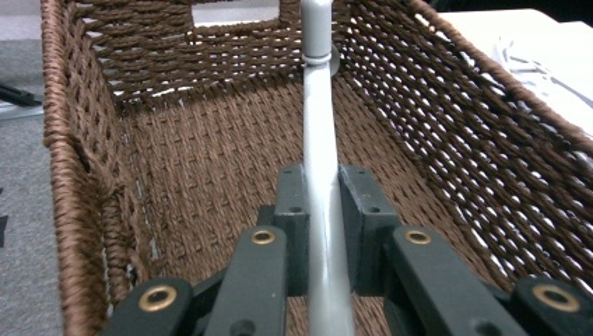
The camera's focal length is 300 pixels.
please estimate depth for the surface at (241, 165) 10.4 inches
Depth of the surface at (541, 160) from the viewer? 7.7 inches
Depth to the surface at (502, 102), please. 8.2 inches
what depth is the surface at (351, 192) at 3.5 inches
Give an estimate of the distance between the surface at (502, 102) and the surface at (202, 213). 9.1 inches
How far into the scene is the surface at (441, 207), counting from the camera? 10.7 inches
